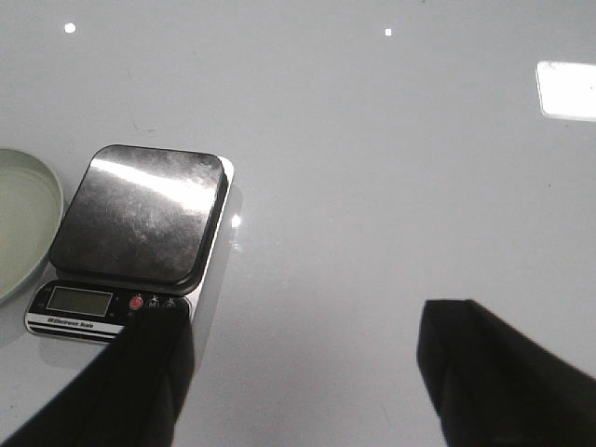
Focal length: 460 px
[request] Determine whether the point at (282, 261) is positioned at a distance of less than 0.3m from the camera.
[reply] No
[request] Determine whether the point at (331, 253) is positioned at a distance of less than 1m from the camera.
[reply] Yes
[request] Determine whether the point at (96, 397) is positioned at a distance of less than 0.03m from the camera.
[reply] No
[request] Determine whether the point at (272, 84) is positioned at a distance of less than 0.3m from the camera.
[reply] No
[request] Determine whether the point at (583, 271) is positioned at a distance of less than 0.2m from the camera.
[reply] No
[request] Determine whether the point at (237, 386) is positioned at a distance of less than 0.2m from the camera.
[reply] No
